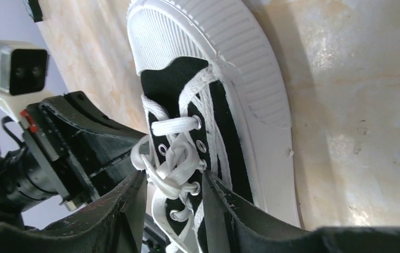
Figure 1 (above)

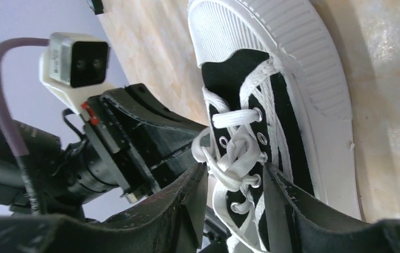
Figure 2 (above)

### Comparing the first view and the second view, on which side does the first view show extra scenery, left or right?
Right.

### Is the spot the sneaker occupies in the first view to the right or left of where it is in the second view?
Left.

